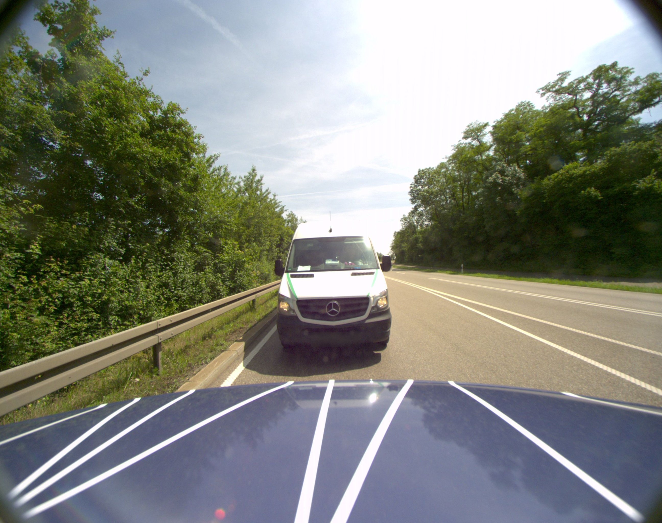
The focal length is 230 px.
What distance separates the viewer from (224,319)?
505 cm

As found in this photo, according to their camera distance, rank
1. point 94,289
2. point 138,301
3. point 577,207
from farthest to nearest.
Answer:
1. point 577,207
2. point 138,301
3. point 94,289

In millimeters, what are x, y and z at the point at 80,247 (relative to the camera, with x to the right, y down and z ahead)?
(-5198, -351, 4806)

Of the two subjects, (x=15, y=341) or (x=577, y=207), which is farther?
(x=577, y=207)

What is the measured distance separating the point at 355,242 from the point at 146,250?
6.01 meters

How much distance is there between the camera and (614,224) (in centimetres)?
1735

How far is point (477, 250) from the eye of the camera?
33237 millimetres

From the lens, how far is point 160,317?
6228 millimetres

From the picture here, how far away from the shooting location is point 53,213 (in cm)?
517

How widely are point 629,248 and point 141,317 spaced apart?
27.4 m

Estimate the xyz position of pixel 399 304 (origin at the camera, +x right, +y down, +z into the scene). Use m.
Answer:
(2.55, 1.53, 8.88)

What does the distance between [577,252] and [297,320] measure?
2608cm

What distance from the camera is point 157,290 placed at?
630cm

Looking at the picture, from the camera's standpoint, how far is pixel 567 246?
20.2 m

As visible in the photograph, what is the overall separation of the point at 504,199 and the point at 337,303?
101 ft

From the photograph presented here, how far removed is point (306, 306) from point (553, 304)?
30.4ft

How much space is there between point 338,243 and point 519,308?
6.95m

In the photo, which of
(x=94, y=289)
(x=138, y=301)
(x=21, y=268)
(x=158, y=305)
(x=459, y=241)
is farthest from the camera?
(x=459, y=241)

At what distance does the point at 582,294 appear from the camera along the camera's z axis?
32.1ft

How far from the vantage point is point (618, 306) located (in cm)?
736

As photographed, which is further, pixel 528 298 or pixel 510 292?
pixel 510 292

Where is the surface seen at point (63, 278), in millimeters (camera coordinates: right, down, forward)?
(-5006, 265, 4335)

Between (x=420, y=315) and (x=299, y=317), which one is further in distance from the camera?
(x=420, y=315)
